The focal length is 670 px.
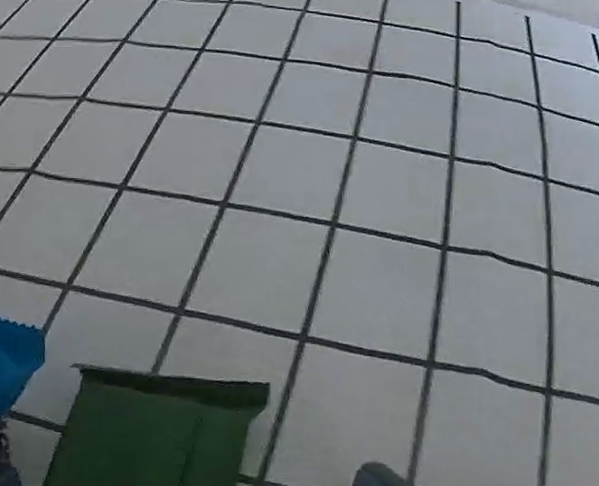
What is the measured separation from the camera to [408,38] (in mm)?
307

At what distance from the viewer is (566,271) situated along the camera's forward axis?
0.708 ft

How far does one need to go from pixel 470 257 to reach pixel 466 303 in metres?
0.019

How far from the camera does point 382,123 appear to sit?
262 millimetres

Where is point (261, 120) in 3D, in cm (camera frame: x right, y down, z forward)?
(-1.4, -4.8, 26.0)

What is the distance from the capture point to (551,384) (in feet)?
0.611

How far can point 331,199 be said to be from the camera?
23.2cm

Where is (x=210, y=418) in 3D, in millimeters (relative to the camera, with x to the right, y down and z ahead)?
(-22, 44, 165)

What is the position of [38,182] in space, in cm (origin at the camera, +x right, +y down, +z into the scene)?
(-9.5, -2.4, 23.4)

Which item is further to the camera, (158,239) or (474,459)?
(158,239)

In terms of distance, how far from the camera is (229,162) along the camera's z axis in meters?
0.243

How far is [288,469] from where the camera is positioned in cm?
16.6

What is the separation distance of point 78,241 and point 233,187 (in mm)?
57

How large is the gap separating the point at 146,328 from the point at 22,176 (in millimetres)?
88

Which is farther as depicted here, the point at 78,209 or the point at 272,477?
the point at 78,209

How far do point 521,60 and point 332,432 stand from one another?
212 millimetres

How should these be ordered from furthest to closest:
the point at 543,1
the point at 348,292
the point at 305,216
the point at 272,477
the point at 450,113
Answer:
1. the point at 543,1
2. the point at 450,113
3. the point at 305,216
4. the point at 348,292
5. the point at 272,477

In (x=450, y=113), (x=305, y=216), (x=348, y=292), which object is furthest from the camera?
(x=450, y=113)

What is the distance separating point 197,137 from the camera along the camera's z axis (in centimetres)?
25.2

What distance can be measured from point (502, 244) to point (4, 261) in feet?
0.550

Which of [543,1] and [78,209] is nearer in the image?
[78,209]

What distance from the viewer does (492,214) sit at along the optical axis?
231 millimetres
